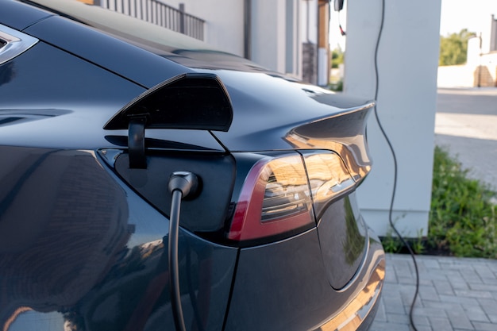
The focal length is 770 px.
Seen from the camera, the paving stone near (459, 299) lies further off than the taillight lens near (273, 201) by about 1.76 meters.
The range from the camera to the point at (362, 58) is 4.26 meters.
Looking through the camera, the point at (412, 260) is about 4.17 meters away.
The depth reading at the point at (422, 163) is 4.28 meters.
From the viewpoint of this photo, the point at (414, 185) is 4.32 meters away.
